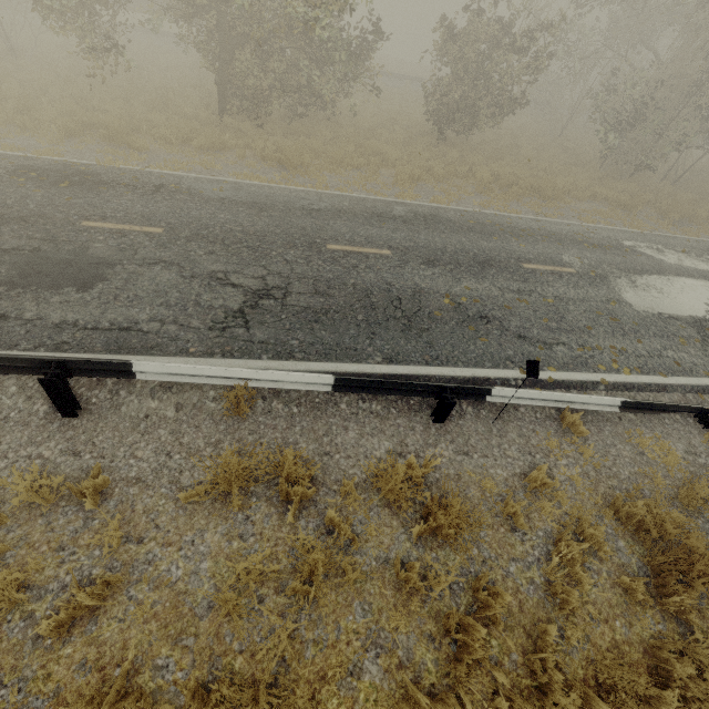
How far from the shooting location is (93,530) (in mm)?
3711

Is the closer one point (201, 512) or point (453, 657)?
point (453, 657)

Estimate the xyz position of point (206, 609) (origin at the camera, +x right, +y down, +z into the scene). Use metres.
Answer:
(-1.42, 2.45, 3.40)

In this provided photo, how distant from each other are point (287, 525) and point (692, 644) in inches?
178

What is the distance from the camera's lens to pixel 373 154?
1468 cm

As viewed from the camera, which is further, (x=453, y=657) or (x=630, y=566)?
(x=630, y=566)

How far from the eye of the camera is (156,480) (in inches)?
164

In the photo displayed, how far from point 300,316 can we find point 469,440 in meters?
3.47

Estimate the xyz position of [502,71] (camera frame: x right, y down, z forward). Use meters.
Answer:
(6.20, -11.86, 14.85)

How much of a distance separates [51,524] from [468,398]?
5356mm

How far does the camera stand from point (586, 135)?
24750 mm

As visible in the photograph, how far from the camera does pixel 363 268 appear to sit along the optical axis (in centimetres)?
770

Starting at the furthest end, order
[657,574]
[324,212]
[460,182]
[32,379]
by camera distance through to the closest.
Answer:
[460,182] → [324,212] → [32,379] → [657,574]

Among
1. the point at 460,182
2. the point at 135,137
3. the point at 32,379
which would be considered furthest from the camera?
the point at 460,182

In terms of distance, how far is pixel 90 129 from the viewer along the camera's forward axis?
38.4 ft

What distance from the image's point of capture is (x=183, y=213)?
8.18 metres

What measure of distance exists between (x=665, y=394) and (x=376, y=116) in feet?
59.8

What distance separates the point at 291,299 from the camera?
659cm

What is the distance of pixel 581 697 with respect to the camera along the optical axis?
11.2 ft

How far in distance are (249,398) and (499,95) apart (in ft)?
58.3

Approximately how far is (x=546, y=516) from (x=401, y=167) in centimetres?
1285

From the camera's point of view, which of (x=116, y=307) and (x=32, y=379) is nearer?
(x=32, y=379)

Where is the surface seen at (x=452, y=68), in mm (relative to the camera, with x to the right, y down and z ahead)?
(4345, -12691, 15711)
